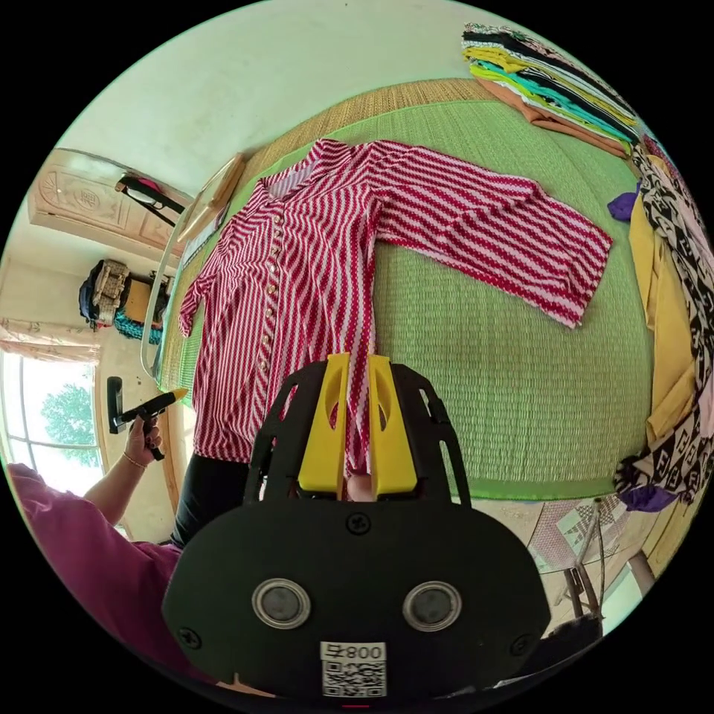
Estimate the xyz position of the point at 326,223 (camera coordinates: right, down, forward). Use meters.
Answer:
(-0.044, -0.215, 0.275)

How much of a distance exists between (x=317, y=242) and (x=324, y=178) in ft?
0.542

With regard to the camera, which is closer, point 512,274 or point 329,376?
point 329,376

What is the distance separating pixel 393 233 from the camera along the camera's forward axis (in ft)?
0.728

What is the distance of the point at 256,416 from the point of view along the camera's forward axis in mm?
290

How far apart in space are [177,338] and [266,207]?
52.5 centimetres

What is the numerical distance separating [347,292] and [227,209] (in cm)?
67.8

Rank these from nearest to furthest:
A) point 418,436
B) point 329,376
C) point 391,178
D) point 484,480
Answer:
point 418,436 < point 329,376 < point 484,480 < point 391,178

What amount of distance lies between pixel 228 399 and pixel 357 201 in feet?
1.276

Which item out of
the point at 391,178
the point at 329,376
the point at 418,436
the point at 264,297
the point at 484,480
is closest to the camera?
the point at 418,436

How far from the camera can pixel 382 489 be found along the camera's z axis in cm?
6.0

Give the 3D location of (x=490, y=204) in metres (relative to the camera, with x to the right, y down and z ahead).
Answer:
(0.153, -0.182, 0.165)

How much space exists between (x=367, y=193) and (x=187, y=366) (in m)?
0.598

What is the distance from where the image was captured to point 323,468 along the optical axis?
0.211ft

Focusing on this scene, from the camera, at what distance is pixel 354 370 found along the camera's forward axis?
0.721 ft

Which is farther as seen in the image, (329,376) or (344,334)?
(344,334)

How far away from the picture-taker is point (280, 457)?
0.217ft

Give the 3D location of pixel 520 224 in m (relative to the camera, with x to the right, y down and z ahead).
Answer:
(0.178, -0.151, 0.152)

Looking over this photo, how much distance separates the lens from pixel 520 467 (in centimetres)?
14.2

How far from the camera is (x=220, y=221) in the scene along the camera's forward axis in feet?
1.667

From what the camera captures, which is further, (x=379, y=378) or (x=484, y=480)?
(x=484, y=480)

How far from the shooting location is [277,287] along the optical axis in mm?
309

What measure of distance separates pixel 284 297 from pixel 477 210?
0.284 metres
